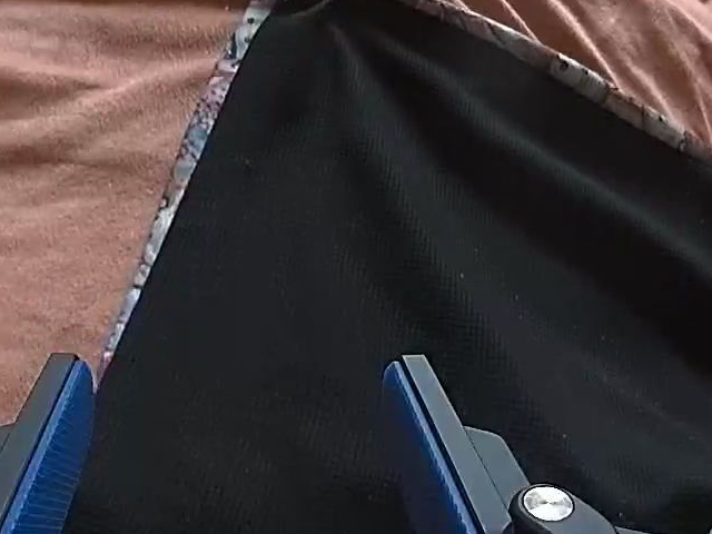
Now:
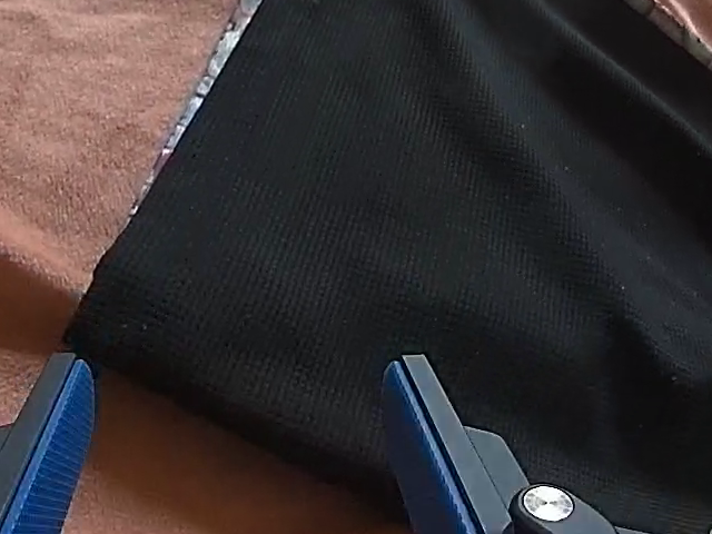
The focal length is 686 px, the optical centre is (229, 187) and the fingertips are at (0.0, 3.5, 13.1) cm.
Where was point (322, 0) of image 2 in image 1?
[255, 158]
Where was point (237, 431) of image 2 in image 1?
out of view
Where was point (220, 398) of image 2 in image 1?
out of view
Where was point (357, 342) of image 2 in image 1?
[297, 525]
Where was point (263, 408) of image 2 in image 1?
out of view
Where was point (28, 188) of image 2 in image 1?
out of view
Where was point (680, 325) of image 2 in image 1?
[633, 456]
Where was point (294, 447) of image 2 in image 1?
out of view
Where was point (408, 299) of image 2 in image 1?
[345, 480]
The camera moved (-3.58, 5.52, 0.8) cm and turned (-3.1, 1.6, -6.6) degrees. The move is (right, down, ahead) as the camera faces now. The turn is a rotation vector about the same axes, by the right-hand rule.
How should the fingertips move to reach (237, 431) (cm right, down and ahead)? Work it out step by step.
In image 1: out of view, so can't triangulate
Estimated depth ≈ 19.1 cm
Right of the camera ≈ 0.2 cm
Down from the camera ≈ 7.1 cm
From the fingertips = (right, down, depth) - fingertips = (0.2, 7.1, 19.1) - (0.0, 3.5, 13.1) = (0.2, 3.6, 6.0) cm
Between the fingers? no
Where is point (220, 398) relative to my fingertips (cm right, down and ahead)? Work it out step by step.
In image 1: out of view, so can't triangulate
Estimated depth ≈ 19.1 cm
Right of the camera ≈ -0.3 cm
Down from the camera ≈ 6.1 cm
From the fingertips = (right, down, depth) - fingertips = (-0.3, 6.1, 19.1) - (0.0, 3.5, 13.1) = (-0.3, 2.6, 6.0) cm
Between the fingers? no
